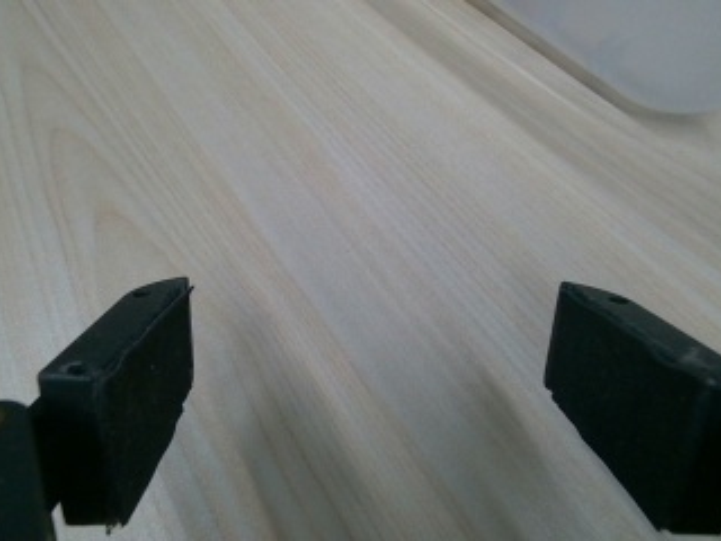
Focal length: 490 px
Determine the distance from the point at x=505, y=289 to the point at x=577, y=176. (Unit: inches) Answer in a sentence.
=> The point at x=577, y=176 lies at a distance from the point at x=505, y=289 of about 1.8 inches.
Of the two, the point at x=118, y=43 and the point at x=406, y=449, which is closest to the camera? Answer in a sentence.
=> Looking at the point at x=118, y=43 and the point at x=406, y=449, the camera sits closer to the point at x=406, y=449.
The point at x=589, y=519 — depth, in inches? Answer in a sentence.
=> The estimated depth of the point at x=589, y=519 from the camera is 4.3 inches.
